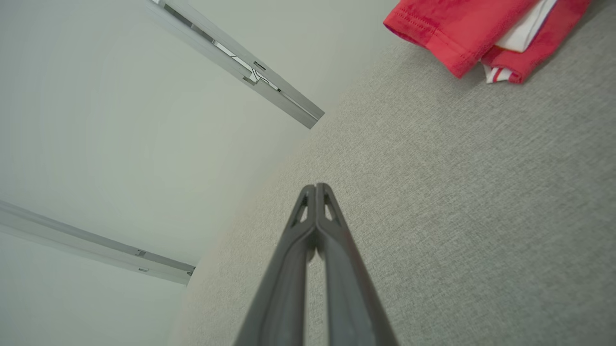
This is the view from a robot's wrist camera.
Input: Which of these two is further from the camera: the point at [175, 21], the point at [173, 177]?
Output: The point at [173, 177] sits farther back.
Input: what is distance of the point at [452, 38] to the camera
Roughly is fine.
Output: 197mm, roughly.
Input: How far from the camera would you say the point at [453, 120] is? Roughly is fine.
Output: Estimated at 190mm.
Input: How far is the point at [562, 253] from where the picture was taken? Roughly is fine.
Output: Its depth is about 110mm.
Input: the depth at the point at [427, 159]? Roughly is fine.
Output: It's roughly 193mm from the lens.
